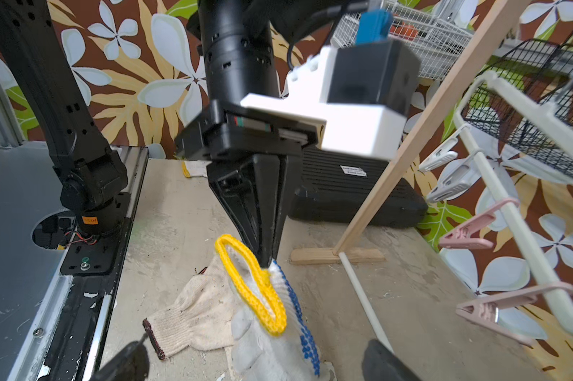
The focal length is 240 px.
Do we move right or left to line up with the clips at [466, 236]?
Right, no doubt.
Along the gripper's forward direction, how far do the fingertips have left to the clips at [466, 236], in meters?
I'd say 0.155 meters.
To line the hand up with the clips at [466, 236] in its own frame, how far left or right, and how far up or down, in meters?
You'd move 0.219 meters to the right and 0.042 meters down.
